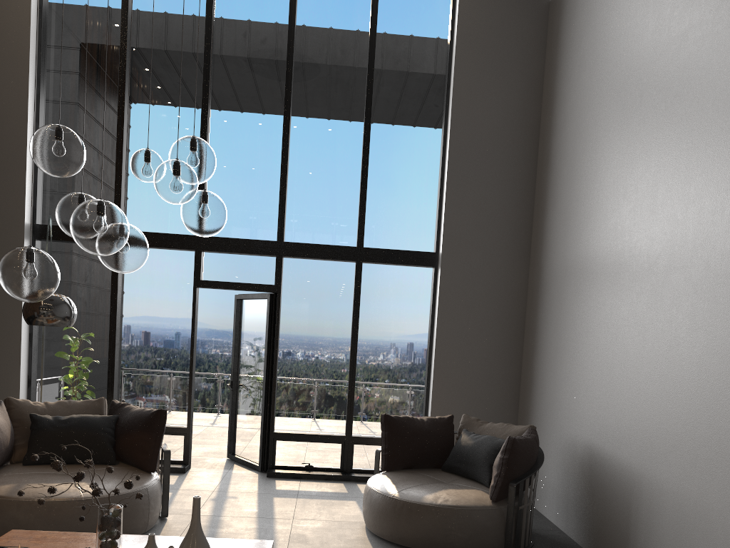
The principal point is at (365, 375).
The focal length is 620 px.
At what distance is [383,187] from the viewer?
6.79 meters

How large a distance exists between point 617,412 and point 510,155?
132 inches

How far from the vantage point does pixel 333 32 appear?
6658mm

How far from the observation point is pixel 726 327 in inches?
130

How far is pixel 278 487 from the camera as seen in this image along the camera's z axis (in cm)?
625

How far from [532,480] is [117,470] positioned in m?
3.18

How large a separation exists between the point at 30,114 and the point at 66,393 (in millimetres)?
2870

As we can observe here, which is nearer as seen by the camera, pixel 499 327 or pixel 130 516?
pixel 130 516

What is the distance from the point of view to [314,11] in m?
6.63

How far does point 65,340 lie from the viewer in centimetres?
670

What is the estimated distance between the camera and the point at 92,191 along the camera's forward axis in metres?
6.61

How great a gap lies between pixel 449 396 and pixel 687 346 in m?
3.23

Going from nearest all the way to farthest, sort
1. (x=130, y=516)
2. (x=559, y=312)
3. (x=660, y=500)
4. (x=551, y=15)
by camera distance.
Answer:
1. (x=660, y=500)
2. (x=130, y=516)
3. (x=559, y=312)
4. (x=551, y=15)

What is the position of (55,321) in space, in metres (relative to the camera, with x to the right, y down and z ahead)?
(-1.96, -0.34, 3.95)

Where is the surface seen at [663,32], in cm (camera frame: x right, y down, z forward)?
(198, -228, 415)

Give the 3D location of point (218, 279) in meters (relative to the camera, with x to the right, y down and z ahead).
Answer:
(-1.58, -1.04, 6.75)

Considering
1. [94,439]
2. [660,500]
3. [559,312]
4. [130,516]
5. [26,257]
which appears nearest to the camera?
[26,257]

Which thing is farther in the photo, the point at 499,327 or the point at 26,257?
the point at 499,327

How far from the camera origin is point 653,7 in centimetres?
430

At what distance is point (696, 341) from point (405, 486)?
90.5 inches

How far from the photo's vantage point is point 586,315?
202 inches

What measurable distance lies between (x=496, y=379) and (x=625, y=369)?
93.1 inches

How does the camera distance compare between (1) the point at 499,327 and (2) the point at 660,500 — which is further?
(1) the point at 499,327
